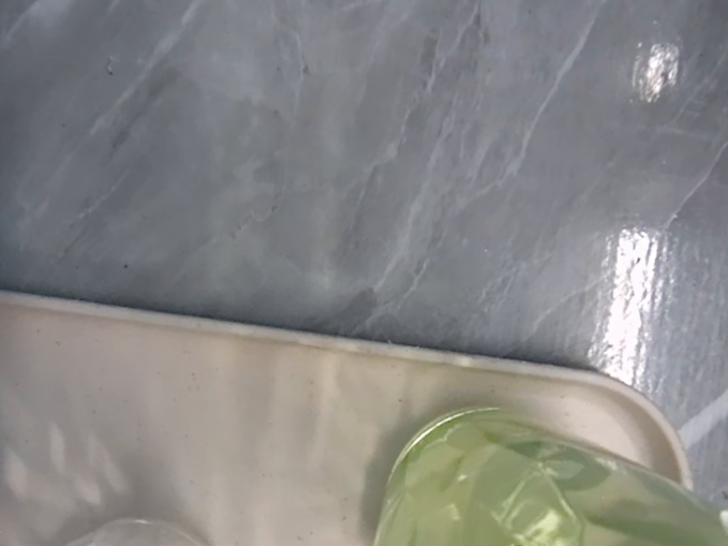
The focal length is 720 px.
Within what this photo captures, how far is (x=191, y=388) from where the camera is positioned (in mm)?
203

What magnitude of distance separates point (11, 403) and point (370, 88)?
13.1 cm

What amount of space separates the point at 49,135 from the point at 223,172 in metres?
0.05

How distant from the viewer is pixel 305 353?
0.665ft

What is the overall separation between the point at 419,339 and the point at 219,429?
0.205 feet

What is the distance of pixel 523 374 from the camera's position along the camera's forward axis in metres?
0.20

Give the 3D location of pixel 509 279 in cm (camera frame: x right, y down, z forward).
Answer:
(4.0, 0.3, 20.5)

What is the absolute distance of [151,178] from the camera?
20.6 centimetres

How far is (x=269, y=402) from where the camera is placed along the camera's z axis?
8.00 inches

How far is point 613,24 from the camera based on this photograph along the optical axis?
0.667 ft

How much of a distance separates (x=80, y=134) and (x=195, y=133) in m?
0.03

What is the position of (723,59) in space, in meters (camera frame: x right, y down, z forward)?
(0.095, -0.051, 0.203)

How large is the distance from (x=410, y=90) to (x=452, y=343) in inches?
2.58

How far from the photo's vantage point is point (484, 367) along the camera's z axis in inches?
7.65

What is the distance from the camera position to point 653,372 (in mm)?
205

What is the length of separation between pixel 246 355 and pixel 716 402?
13.5 centimetres

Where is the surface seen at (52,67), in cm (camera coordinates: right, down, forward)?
(-8.5, -5.1, 20.5)

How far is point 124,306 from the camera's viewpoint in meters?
0.21
